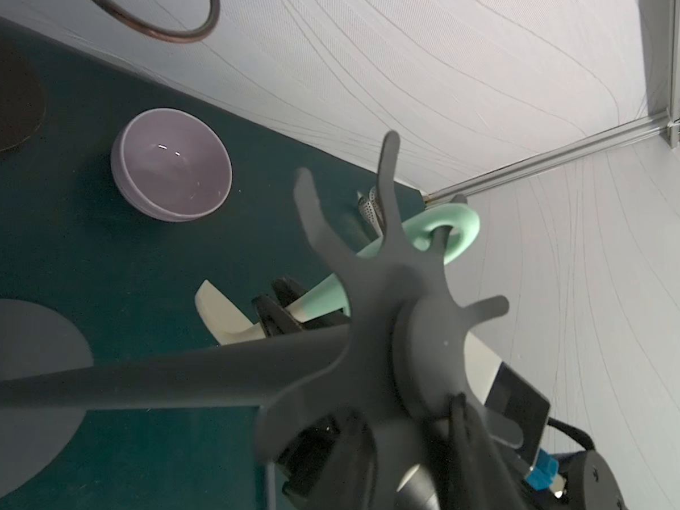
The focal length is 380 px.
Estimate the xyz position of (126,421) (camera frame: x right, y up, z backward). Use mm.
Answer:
(-193, -143, -426)

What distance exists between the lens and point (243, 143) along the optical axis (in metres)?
0.580

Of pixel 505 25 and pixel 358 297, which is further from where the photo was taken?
pixel 505 25

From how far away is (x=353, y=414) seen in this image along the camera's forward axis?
85 mm

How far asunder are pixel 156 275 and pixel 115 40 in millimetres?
238

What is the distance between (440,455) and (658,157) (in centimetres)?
86.5

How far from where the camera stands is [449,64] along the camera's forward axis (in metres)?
0.494

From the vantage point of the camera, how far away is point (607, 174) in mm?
711

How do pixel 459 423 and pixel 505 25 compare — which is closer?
pixel 459 423

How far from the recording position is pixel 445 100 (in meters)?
0.576

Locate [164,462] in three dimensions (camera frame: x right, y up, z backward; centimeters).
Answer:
(-16.5, -18.7, -44.2)

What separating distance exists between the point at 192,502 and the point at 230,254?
24.8 centimetres

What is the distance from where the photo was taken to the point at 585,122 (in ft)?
2.150

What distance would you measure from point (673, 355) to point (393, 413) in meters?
0.823

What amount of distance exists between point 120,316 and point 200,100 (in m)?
0.275

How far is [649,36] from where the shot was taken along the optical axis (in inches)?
17.12

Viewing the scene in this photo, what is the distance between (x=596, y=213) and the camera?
2.375 ft

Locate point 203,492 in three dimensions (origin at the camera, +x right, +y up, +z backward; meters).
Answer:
(-0.134, -0.229, -0.464)

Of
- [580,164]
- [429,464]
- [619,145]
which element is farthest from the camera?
[580,164]

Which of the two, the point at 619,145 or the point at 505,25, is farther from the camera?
the point at 619,145

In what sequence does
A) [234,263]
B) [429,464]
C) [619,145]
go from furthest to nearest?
[619,145] > [234,263] > [429,464]

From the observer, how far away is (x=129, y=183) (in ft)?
1.307

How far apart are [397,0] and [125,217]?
365 mm
